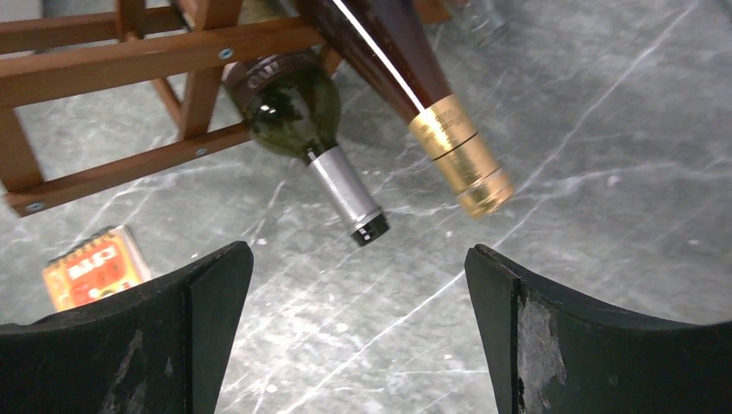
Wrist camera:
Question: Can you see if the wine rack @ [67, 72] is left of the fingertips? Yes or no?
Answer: yes

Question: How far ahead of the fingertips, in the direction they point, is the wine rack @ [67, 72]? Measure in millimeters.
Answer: 66 millimeters

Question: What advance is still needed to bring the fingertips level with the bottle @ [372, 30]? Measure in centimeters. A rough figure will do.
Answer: 11 centimeters

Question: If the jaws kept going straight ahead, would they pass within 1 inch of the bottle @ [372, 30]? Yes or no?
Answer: no

